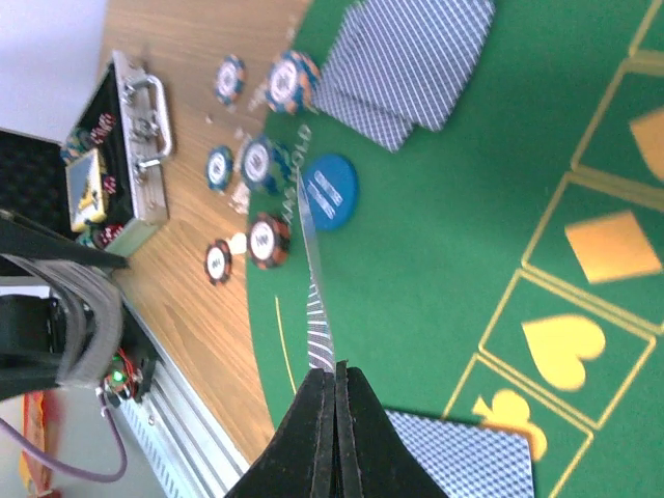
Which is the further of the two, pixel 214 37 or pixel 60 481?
pixel 60 481

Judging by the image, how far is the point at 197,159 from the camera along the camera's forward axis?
0.383 metres

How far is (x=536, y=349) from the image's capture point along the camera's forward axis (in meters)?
0.176

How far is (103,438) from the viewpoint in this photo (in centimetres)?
53.9

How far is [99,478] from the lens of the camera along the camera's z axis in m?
0.388

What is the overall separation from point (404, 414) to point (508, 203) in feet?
0.400

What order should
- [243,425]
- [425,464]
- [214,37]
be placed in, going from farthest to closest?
[214,37]
[243,425]
[425,464]

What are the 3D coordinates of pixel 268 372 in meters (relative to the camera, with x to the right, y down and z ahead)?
(-0.049, 0.091, 0.303)

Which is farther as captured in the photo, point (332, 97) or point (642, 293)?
point (332, 97)

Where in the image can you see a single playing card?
(311, 259)

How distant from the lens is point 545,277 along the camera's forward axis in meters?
0.174

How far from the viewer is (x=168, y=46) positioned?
42.9 cm

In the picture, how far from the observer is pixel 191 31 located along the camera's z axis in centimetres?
39.6

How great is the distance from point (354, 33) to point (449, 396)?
0.702 feet

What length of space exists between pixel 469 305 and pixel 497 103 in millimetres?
97

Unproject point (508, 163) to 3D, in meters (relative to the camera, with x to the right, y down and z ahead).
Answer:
(0.080, -0.040, 0.185)

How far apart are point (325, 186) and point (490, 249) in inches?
4.38

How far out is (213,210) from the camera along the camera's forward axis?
362 mm
